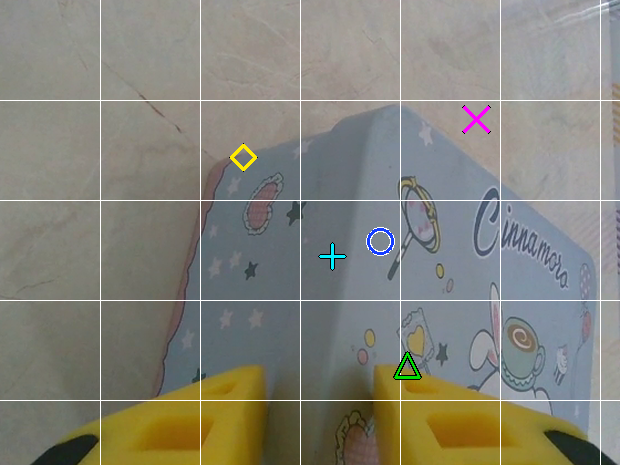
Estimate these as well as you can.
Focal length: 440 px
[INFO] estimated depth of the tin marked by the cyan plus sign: 9.1 centimetres
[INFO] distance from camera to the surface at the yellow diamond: 13.7 centimetres
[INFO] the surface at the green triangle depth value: 10.0 centimetres
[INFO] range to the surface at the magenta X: 28.6 centimetres
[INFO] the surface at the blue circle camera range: 9.5 centimetres
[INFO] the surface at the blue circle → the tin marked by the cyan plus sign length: 1.2 centimetres
